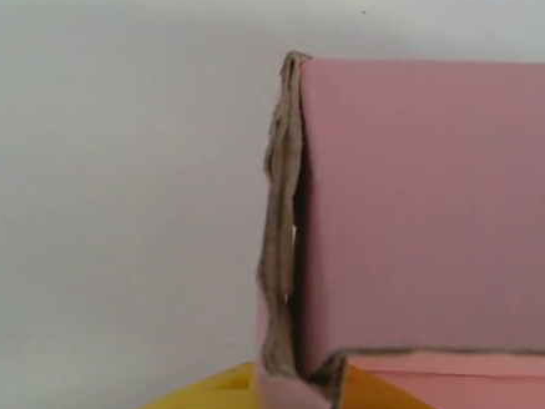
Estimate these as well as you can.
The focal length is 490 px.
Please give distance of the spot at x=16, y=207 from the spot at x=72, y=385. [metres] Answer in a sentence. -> The estimated distance from the spot at x=72, y=385 to the spot at x=16, y=207 is 0.074 metres.
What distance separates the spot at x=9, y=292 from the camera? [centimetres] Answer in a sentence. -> From where the picture was taken, the spot at x=9, y=292 is about 18.2 centimetres away.
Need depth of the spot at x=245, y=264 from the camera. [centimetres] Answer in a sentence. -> In this image, the depth of the spot at x=245, y=264 is roughly 21.9 centimetres.
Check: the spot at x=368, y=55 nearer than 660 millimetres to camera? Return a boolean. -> True
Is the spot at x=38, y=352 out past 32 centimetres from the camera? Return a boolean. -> False
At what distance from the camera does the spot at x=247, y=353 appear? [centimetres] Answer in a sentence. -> The distance from the camera to the spot at x=247, y=353 is 20.5 centimetres.
